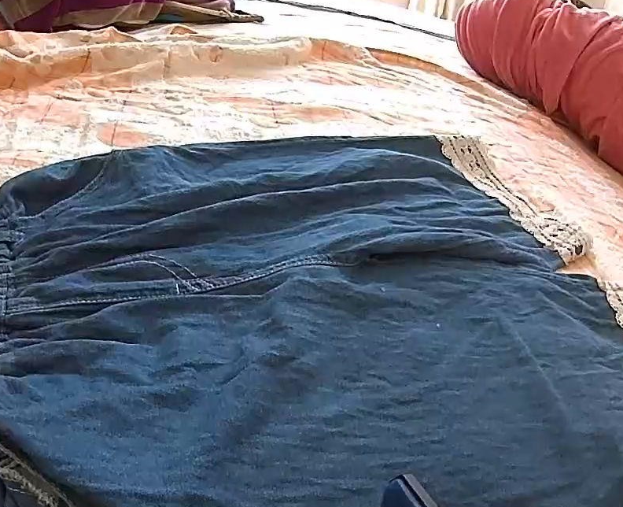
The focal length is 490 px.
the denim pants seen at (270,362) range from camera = 21.0 centimetres
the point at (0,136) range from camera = 38.0 centimetres
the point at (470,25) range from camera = 95.5 centimetres
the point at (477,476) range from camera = 19.3 centimetres
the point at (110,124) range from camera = 42.0 centimetres
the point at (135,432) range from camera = 15.6 centimetres
